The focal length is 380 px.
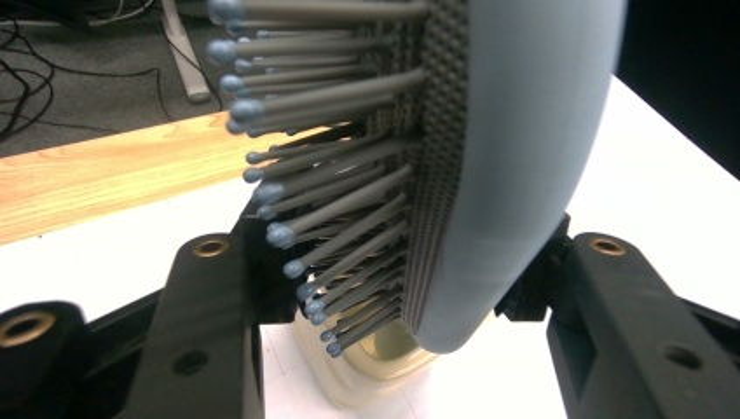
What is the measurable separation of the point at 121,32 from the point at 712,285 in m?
1.782

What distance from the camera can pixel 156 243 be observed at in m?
0.262

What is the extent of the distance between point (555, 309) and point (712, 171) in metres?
0.456

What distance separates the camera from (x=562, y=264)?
82 mm

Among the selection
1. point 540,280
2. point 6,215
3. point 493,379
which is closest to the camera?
point 540,280

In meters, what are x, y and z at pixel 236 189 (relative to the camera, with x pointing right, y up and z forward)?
(-0.105, 0.016, 0.297)

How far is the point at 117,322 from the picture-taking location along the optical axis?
0.226 feet

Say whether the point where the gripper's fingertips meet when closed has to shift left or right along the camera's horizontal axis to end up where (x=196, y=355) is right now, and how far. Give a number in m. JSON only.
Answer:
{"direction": "left", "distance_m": 0.030}

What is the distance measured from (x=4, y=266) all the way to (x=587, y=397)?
1.044 ft

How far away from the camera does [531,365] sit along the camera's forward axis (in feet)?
0.839

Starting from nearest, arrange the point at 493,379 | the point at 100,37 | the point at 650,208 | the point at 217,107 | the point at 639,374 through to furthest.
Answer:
1. the point at 639,374
2. the point at 493,379
3. the point at 650,208
4. the point at 217,107
5. the point at 100,37

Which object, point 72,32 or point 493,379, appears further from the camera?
point 72,32

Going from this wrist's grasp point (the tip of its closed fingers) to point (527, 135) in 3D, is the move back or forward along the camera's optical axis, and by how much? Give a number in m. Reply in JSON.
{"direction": "back", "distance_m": 0.058}

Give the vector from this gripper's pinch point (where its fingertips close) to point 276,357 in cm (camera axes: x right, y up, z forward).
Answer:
(-6.3, -9.5, 12.5)

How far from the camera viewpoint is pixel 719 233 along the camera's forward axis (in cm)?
35.4

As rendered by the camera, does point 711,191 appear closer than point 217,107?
Yes

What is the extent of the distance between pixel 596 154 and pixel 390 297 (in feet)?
1.251

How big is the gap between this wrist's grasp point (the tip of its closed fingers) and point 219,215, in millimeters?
210

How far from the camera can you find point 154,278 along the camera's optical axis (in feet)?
0.814

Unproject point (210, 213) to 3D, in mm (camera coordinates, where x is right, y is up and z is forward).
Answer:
(-119, -3, 282)

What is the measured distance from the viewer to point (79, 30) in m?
1.362

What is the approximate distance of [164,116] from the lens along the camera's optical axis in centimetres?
120.6

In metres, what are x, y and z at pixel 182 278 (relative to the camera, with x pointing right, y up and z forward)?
(-0.035, -0.013, 0.070)

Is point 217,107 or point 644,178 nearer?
point 644,178

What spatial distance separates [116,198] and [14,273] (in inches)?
3.15

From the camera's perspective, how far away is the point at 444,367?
0.807 feet

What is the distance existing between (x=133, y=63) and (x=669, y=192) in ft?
5.084
